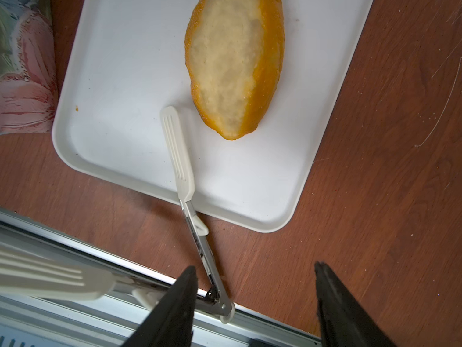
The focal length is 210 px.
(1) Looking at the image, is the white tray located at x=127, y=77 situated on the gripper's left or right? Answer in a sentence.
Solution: That's left.
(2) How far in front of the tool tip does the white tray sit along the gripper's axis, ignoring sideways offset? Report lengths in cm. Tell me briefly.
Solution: 16.3 centimeters in the pointing direction.
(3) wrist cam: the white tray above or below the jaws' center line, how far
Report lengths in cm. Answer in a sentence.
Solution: It's 6.4 centimeters up.
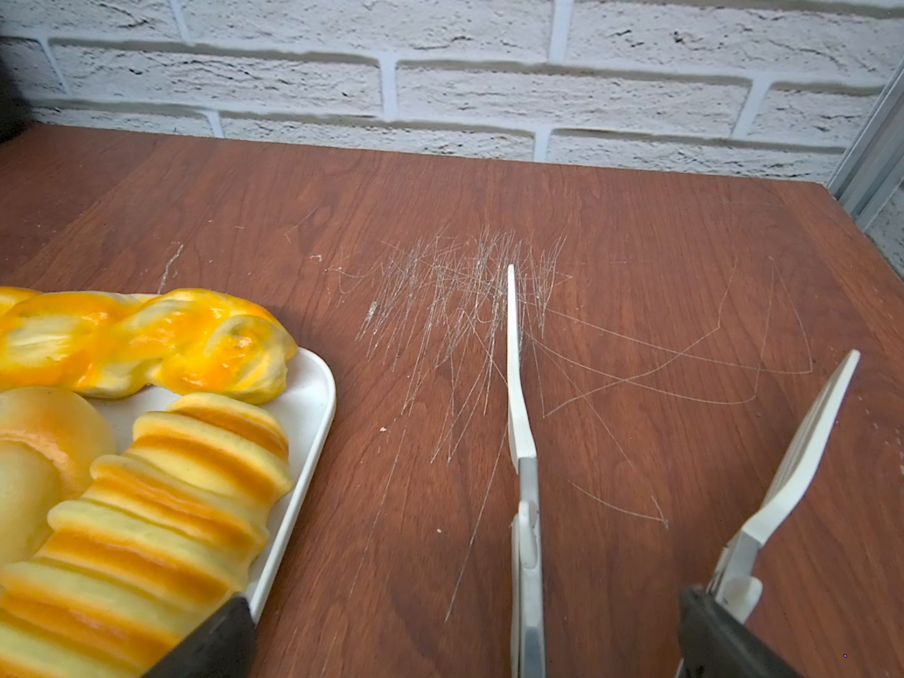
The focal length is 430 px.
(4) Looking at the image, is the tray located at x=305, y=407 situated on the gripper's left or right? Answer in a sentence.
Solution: That's left.
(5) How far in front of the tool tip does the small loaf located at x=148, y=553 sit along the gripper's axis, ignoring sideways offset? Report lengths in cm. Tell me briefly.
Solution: 2.9 centimeters in the pointing direction.
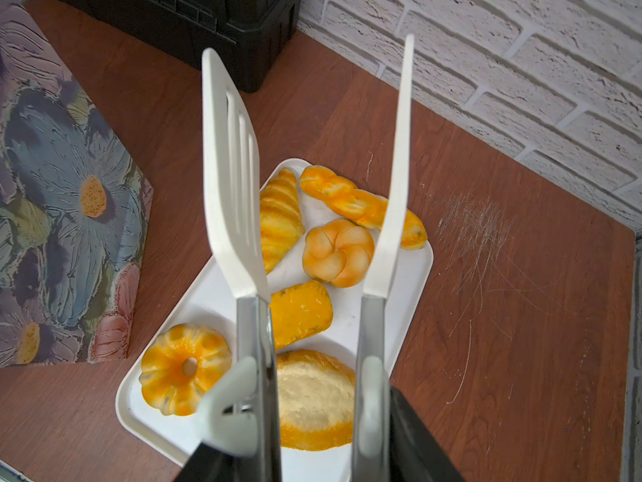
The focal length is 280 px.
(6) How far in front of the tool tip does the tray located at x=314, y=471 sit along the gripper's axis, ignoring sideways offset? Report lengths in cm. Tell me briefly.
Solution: 11.7 centimeters in the pointing direction.
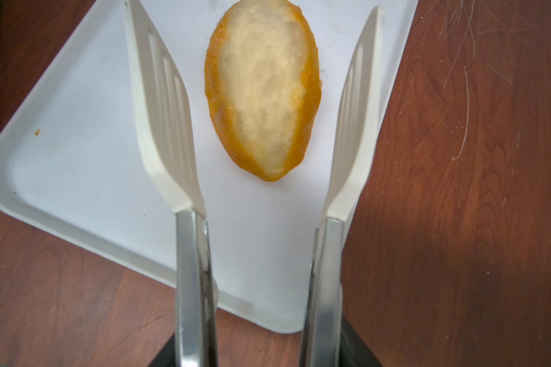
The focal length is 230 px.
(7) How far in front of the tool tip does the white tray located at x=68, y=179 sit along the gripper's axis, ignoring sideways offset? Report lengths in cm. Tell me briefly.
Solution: 9.3 centimeters in the pointing direction.
